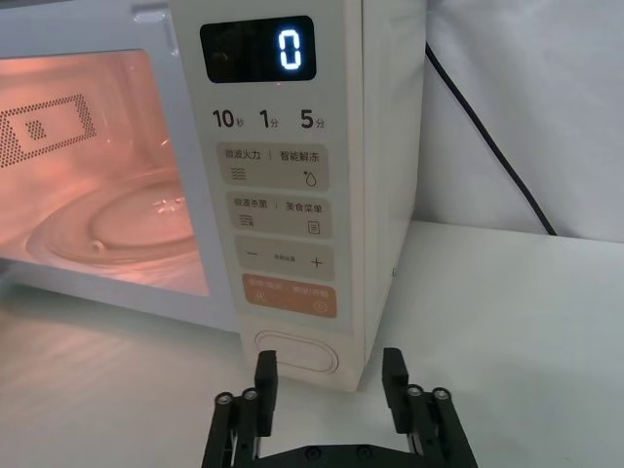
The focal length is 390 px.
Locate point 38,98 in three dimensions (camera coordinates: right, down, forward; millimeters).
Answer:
(-325, -166, 447)

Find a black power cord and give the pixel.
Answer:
[491,146]

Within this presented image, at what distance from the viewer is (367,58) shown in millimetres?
165

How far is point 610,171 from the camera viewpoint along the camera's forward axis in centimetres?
38.3

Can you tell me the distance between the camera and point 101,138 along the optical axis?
1.729 feet

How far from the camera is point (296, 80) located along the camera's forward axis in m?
0.163

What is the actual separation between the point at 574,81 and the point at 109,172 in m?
0.566

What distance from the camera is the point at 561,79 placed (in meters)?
0.361

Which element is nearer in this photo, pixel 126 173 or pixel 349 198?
pixel 349 198

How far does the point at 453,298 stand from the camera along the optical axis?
0.355 metres

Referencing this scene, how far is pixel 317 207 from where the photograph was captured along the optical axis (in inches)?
7.51

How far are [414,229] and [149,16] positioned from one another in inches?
14.66

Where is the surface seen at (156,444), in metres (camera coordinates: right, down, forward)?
(-0.102, 0.132, 0.246)

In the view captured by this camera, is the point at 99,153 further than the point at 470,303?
Yes

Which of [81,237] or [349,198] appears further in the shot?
[81,237]

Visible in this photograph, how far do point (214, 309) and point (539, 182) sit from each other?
0.367 m

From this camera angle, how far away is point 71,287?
360 millimetres

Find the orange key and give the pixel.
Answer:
(290,295)

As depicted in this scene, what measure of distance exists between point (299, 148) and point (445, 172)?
328 mm

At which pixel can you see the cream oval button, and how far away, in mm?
[294, 352], 250 mm
